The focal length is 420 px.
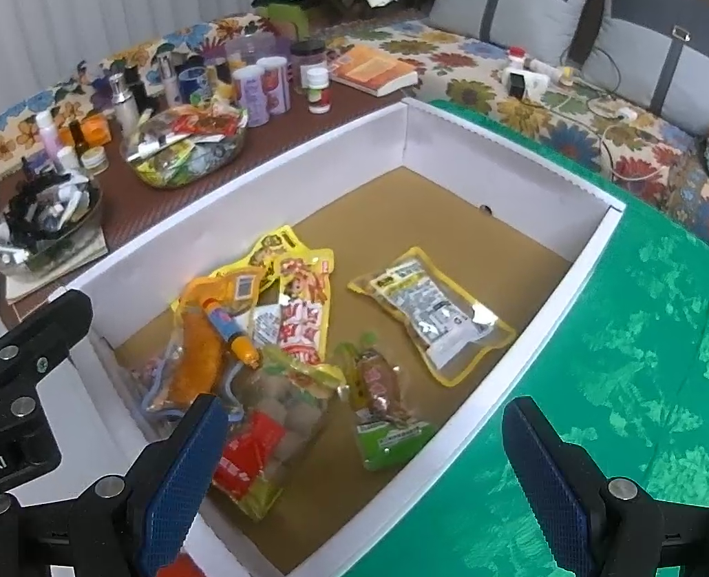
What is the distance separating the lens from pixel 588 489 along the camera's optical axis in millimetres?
75

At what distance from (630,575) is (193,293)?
1.338 feet

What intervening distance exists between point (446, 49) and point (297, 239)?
1052 mm

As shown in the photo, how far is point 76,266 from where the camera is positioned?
56.2cm

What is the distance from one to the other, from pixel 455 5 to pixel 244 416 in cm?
152.4

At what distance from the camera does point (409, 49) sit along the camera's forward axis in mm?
1160

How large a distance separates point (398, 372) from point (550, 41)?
1.30 metres

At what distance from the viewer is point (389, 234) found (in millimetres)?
483

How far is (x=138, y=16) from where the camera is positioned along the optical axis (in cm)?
209.4

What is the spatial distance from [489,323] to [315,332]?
159mm

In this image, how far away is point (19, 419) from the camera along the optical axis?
0.245 feet

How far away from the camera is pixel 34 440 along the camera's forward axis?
0.08 m

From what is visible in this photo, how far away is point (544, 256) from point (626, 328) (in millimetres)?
129

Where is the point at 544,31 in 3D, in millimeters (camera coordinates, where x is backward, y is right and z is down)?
(-1095, 614, -833)

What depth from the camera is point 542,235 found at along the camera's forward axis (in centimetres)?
46.8

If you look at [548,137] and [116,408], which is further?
[548,137]

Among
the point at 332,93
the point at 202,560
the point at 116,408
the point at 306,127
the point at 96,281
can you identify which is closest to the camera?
the point at 202,560

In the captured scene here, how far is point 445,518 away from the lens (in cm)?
28.5

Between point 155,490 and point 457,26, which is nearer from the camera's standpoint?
point 155,490

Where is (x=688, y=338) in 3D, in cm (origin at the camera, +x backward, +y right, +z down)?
(-38.1, 38.9, 5.9)

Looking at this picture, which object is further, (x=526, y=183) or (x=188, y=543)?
(x=526, y=183)

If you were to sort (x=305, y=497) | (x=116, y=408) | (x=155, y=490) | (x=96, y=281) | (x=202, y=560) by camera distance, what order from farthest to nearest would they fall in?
1. (x=96, y=281)
2. (x=305, y=497)
3. (x=116, y=408)
4. (x=202, y=560)
5. (x=155, y=490)

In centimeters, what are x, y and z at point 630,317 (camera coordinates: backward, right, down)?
(-40.5, 31.0, 3.3)
